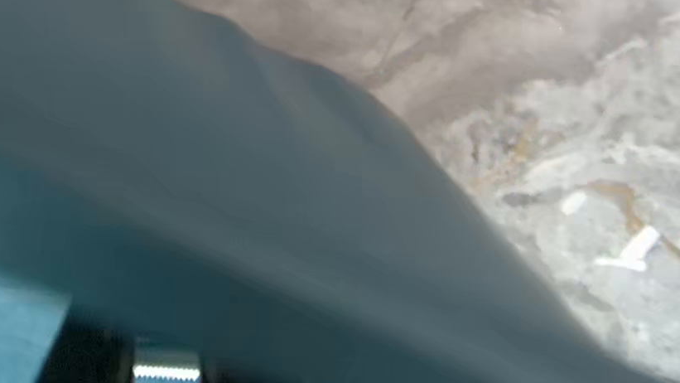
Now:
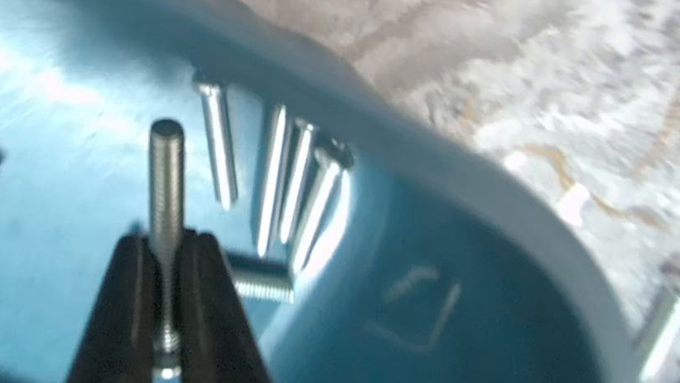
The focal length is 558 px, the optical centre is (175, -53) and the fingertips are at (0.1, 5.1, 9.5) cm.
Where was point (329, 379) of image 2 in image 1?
out of view
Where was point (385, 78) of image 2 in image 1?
[419, 108]
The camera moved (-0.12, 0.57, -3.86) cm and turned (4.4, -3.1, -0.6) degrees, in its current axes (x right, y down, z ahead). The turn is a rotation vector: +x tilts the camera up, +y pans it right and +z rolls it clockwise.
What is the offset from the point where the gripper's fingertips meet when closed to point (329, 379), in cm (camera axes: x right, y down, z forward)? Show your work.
In image 1: out of view, so can't triangulate
Depth: about 13.5 cm
Right of the camera: about 3.8 cm
Down from the camera: about 9.8 cm
Offset = (right, down, depth) - fingertips = (3.8, 9.8, 13.5) - (0.1, 5.1, 9.5) = (3.7, 4.7, 4.0) cm
Is that point where the fingertips would close? no
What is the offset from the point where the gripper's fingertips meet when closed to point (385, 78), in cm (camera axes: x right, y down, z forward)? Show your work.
In image 1: (419, 108)
Lens distortion: small
Corrected for the turn = (419, 108) rotated by (-4.4, 3.1, 0.6) degrees = (461, 163)
Shift in y = 163 - 78 = 85 px
Pixels from centre = 163 - (-53) = 216 px
Depth = (focal length * move down - pixels from centre * move ahead) / shift = (558 * 0.57 - 216 * (-3.86)) / 85 = (318.06 - (-833.76)) / 85 = 1151.82 / 85 = 13.6 cm
Right of the camera: about 5.1 cm
Down from the camera: about 3.0 cm
Offset = (right, down, depth) - fingertips = (5.1, 3.0, 13.6) - (0.1, 5.1, 9.5) = (5.0, -2.1, 4.1) cm
Is that point where the fingertips would close? no
